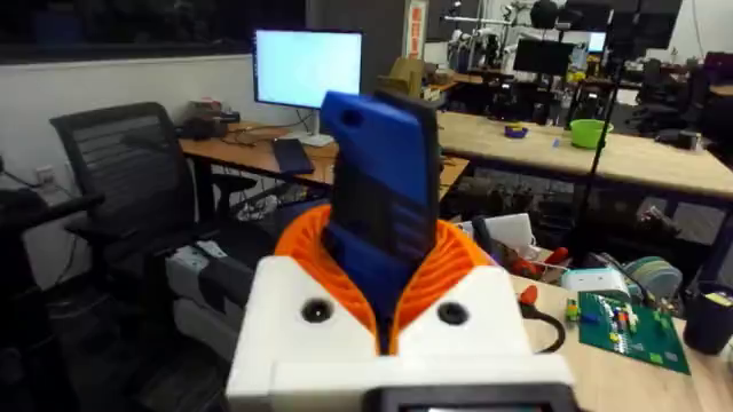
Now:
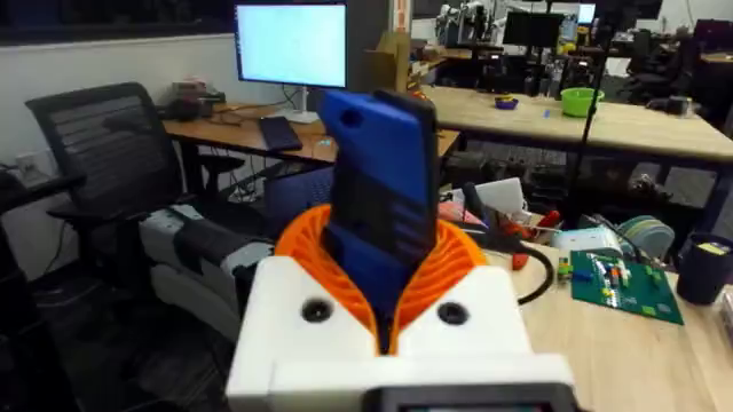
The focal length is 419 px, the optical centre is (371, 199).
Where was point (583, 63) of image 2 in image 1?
[593, 95]
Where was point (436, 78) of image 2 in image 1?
[446, 101]
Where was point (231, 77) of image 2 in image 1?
[247, 98]
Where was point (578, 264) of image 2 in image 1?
[586, 307]
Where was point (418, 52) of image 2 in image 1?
[429, 76]
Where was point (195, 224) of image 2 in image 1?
[219, 263]
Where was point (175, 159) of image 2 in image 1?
[189, 179]
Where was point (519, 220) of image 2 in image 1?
[527, 256]
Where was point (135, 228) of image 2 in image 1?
[162, 263]
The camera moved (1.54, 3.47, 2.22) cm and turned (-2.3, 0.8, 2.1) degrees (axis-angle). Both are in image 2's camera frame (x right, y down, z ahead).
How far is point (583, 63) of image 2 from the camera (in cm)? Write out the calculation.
Same point in image 1: (593, 95)
Lens distortion: small
Without the rotation = (593, 95) rotated by (2.3, -0.8, -2.1) degrees = (584, 70)
Parallax in y = 70 - 63 = 7 px, too small to triangulate
Estimated depth: about 253.8 cm
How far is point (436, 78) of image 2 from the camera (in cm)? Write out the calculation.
Same point in image 1: (446, 101)
Lens distortion: small
Without the rotation = (446, 101) rotated by (2.3, -0.8, -2.1) degrees = (437, 81)
Parallax in y = 81 - 78 = 3 px, too small to triangulate
Estimated depth: about 447.3 cm
